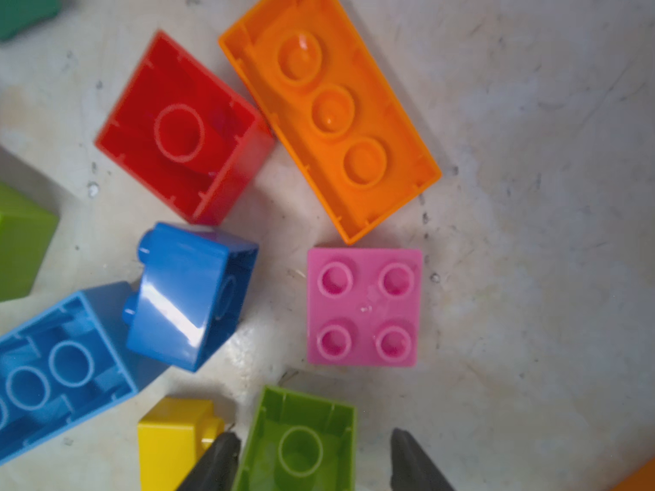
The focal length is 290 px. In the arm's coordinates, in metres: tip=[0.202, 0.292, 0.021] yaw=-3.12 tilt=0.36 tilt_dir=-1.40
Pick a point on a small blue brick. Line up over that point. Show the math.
Small blue brick: at (182, 312)
Spot straight below the gripper: (317, 439)
Error right in the picture ≈ -0.032 m
Error up in the picture ≈ 0.044 m
Picture right, in the arm's axes = (cos(yaw), sin(yaw)) = (cos(-3.12), sin(-3.12)) = (-1.000, -0.022)
Picture up, in the arm's axes = (-sin(yaw), cos(yaw)) = (0.022, -1.000)
Move = error right · picture right + error up · picture up = -0.032 · (-1.000, -0.022) + 0.044 · (0.022, -1.000) = (0.033, -0.043) m
Target = tip + move = (0.202, 0.292) + (0.033, -0.043) = (0.235, 0.249) m
Length of the move = √(0.033² + (-0.043)²) = 0.054 m
Lined up to begin with (within 0.02 m)? 0.054 ≥ 0.02, so no
